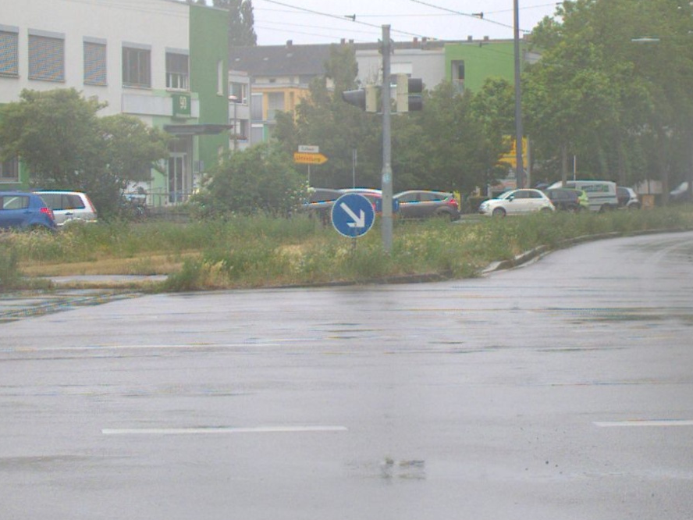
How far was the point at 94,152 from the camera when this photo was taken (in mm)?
78124

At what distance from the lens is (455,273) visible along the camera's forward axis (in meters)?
36.5

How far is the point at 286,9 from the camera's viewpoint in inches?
1417

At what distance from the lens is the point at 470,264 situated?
37.9 metres

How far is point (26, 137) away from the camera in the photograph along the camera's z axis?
78.1 meters

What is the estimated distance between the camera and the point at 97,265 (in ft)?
142

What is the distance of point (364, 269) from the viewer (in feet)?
117

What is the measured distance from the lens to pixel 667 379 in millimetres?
19090

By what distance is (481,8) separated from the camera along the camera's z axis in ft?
117
